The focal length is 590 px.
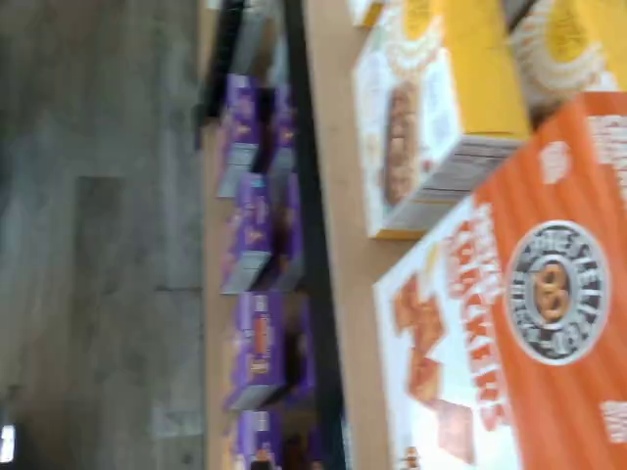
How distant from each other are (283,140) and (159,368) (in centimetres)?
45.7

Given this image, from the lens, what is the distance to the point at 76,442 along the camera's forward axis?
96.0 centimetres

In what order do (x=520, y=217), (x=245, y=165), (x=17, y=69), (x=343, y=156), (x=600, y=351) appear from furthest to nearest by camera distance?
(x=17, y=69) > (x=245, y=165) > (x=343, y=156) > (x=520, y=217) > (x=600, y=351)

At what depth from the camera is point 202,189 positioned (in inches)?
47.58

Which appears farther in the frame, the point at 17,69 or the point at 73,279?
the point at 17,69

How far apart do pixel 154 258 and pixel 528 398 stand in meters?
0.978

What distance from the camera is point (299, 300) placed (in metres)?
1.077

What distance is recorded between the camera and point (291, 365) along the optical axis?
3.090 ft

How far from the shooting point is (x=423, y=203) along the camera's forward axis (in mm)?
375

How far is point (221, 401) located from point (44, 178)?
1.815 feet

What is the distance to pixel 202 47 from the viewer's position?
4.527 ft

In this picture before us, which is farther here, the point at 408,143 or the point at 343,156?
the point at 343,156

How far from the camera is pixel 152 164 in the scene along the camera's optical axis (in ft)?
3.987

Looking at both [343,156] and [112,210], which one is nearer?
[343,156]

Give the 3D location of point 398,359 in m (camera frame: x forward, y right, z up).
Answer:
(0.362, 0.047, -0.070)

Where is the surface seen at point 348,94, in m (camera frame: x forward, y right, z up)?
(0.477, 0.021, 0.122)

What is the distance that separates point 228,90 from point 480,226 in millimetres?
816

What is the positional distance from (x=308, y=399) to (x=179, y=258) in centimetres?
40.4

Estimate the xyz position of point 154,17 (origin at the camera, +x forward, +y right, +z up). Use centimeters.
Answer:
(138.7, -39.1, 53.3)

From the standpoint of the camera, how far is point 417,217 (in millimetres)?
394

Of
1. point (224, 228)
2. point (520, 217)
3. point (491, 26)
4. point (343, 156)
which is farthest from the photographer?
point (224, 228)

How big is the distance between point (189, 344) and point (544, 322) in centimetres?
91.9

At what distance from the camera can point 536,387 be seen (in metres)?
0.238
